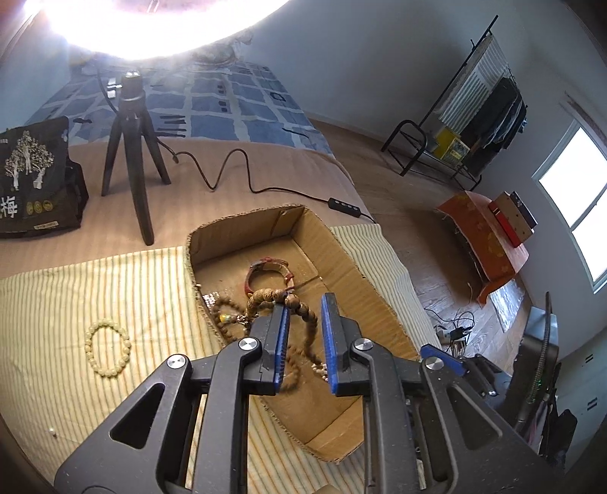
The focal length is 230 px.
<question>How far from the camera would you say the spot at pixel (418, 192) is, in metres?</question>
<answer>1.600</answer>
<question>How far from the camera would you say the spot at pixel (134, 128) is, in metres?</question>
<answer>0.175</answer>
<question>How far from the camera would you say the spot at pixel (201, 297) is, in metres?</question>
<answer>0.184</answer>
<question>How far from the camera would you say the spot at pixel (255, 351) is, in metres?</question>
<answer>0.073</answer>
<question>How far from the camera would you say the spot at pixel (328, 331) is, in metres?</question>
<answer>0.087</answer>
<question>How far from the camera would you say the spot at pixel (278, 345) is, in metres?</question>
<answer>0.079</answer>
